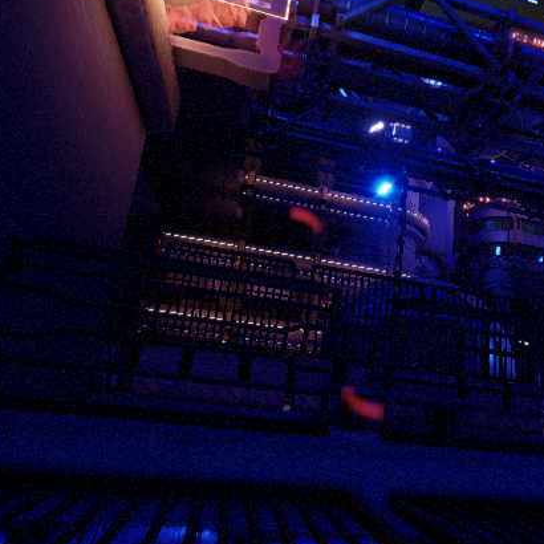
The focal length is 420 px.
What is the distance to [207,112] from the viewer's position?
1667 centimetres

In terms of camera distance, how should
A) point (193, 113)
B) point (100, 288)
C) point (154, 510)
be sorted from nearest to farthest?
point (154, 510) < point (100, 288) < point (193, 113)

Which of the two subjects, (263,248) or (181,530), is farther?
(263,248)

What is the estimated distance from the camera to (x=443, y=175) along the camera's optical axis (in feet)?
65.4

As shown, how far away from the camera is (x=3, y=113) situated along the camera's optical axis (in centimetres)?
396

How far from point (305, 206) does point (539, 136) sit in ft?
57.0

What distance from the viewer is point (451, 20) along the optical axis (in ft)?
33.8

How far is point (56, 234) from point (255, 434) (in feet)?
11.4

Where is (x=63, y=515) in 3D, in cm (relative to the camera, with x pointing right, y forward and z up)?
(-136, 294, -163)

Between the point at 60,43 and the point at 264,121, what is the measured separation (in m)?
14.3

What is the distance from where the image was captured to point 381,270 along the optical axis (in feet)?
90.9

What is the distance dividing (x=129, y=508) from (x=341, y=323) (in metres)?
2.04

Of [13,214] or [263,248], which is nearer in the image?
[13,214]

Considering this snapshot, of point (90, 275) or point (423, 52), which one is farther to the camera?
point (423, 52)

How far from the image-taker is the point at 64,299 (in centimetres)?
349

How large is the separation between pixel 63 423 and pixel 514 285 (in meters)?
38.0

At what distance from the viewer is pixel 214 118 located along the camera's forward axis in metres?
17.0

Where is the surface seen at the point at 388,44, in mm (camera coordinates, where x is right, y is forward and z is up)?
(2795, 10023, 5301)

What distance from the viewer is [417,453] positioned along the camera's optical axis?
3216mm

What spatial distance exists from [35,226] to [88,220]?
4.63 ft

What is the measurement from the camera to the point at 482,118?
11777 millimetres

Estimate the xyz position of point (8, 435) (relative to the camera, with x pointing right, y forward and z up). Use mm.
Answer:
(-1721, 3043, -1108)

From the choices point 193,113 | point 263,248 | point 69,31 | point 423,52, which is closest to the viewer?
point 69,31
